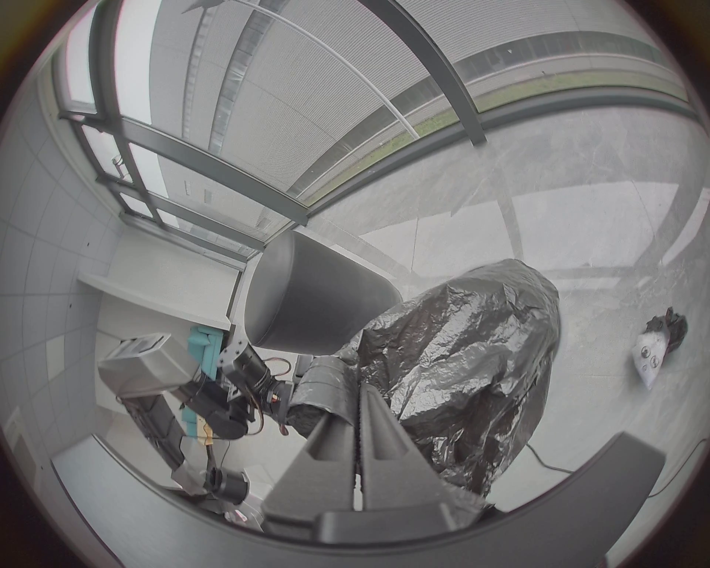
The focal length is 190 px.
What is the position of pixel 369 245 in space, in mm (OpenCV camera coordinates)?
(68, -185, 897)

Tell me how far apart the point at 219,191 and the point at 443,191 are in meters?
1.829

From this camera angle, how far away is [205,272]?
9.630ft

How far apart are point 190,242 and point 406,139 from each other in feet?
11.708

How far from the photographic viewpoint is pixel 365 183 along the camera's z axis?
3.535ft

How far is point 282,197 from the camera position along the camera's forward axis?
141.4 centimetres

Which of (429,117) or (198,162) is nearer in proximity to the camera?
(429,117)

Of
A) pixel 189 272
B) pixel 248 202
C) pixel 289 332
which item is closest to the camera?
pixel 289 332

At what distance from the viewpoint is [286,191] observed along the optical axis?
1.384 metres

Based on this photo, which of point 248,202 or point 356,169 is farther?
point 248,202

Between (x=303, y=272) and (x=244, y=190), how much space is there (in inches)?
50.88

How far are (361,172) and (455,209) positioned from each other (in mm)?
706

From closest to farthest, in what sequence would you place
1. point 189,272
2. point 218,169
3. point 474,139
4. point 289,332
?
point 289,332
point 474,139
point 218,169
point 189,272

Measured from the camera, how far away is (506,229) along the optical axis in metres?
0.453

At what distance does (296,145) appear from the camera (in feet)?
3.063

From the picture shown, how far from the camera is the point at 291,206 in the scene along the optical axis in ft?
4.867

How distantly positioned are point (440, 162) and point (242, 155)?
122.9 centimetres

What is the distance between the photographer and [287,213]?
4.884ft

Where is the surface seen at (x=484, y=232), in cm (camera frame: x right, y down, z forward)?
(39.5, -15.9, 50.3)

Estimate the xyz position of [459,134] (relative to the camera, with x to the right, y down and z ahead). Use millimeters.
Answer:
(440, -635, 618)

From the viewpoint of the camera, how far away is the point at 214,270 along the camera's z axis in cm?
305.5

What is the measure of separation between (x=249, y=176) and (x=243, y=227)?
1088 millimetres

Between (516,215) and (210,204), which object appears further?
(210,204)
